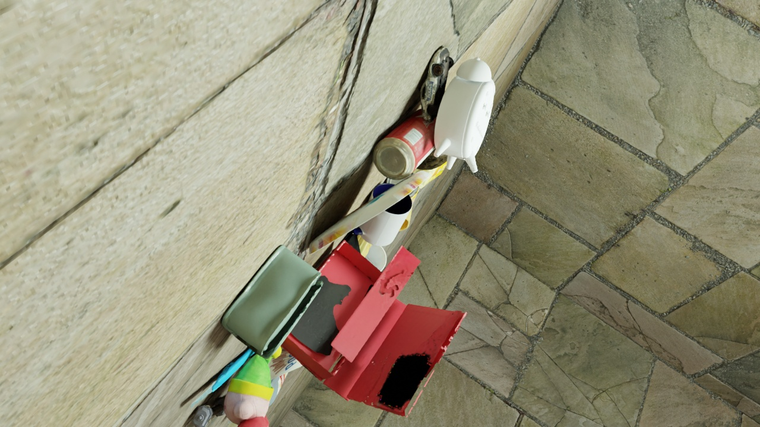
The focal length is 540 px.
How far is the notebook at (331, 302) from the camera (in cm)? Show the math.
Edges: (357, 244), (308, 368)
Real size ≈ 26.0 cm
Apparent size = √((357 - 308)² + (368 - 244)²) = 133 px
Depth = focal length · real size / apparent size = 540 · 26.0 / 133 = 105.6 cm
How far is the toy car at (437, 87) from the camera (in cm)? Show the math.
Edges: (446, 47), (423, 118)
Real size ≈ 11.2 cm
Apparent size = √((446 - 423)² + (118 - 47)²) = 75 px
Depth = focal length · real size / apparent size = 540 · 11.2 / 75 = 80.6 cm
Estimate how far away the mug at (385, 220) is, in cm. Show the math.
Edges: (397, 185), (370, 244)
Real size ≈ 12.3 cm
Apparent size = √((397 - 370)² + (244 - 185)²) = 65 px
Depth = focal length · real size / apparent size = 540 · 12.3 / 65 = 102.2 cm
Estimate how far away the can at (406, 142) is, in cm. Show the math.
Edges: (432, 121), (380, 173)
Real size ≈ 11.5 cm
Apparent size = √((432 - 380)² + (173 - 121)²) = 74 px
Depth = focal length · real size / apparent size = 540 · 11.5 / 74 = 83.9 cm
